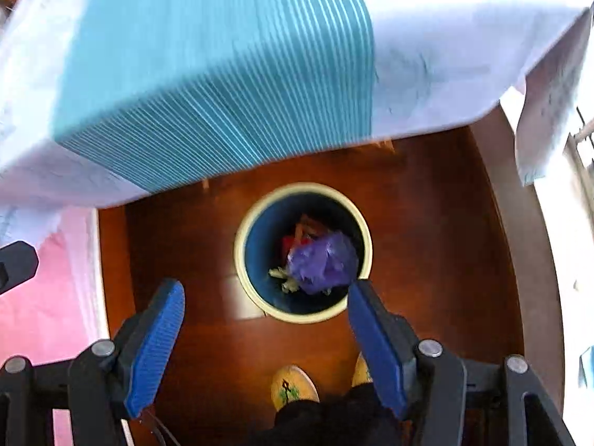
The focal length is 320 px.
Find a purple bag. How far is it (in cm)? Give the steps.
Location: (323, 264)
Edges: (313, 241), (332, 287)
Size in the image = √((332 - 313)² + (287 - 241)²) = 50 px
True size ≈ 9.5 cm
Distance = focal length · true size / size in the image = 320 · 9.5 / 50 = 60.8 cm
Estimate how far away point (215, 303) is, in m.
0.821
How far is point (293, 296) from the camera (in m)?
0.657
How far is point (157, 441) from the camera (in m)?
0.681
